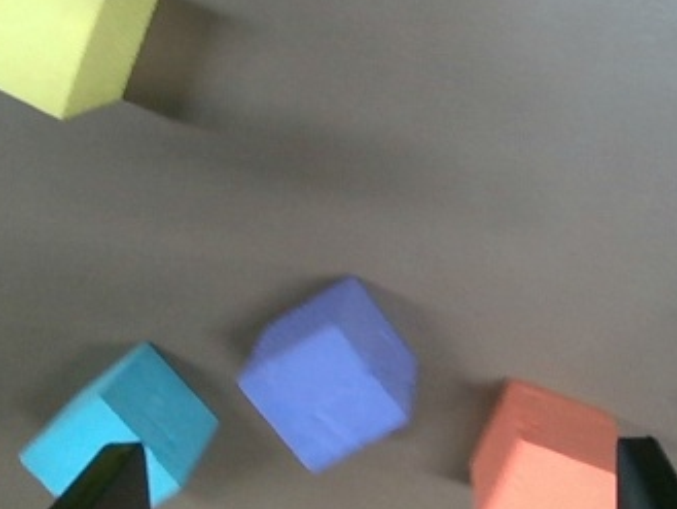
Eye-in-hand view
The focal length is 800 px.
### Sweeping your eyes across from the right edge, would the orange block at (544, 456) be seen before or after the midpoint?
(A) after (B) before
(B) before

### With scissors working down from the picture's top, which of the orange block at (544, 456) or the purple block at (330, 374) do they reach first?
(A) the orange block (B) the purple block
(B) the purple block

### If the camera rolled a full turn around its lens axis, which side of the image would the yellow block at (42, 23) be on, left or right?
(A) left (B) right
(A) left

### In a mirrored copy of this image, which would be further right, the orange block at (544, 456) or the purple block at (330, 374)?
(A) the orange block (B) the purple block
(B) the purple block

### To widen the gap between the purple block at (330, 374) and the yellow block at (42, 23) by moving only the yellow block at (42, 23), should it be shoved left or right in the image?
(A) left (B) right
(A) left

